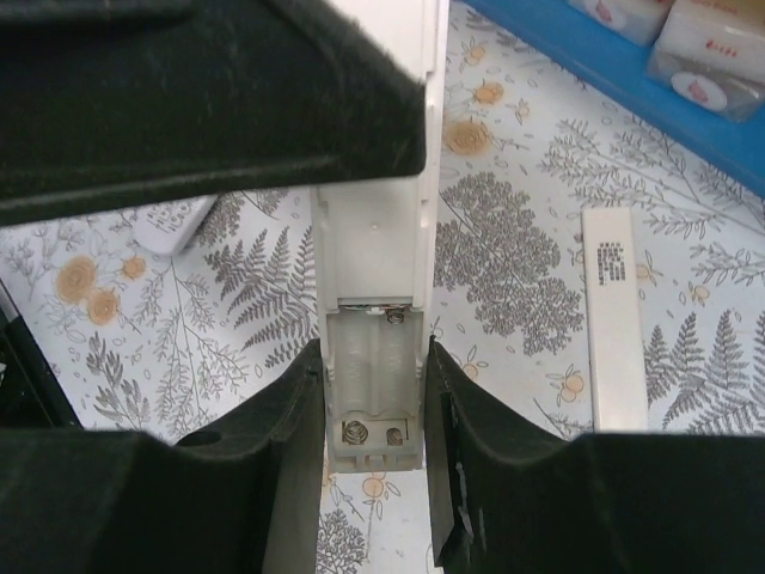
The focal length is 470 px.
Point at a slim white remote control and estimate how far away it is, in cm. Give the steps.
Pixel: (617, 367)
Edges: (589, 321), (640, 318)
Span in pixels = √((640 − 589)² + (321 − 318)²) = 51 px
Physical span ≈ 2.8 cm
Depth = focal length × physical span ÷ span in pixels = 470 × 2.8 ÷ 51 = 25.8 cm
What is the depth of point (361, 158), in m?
0.068
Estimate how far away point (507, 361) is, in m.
0.285
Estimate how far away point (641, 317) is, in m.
0.274
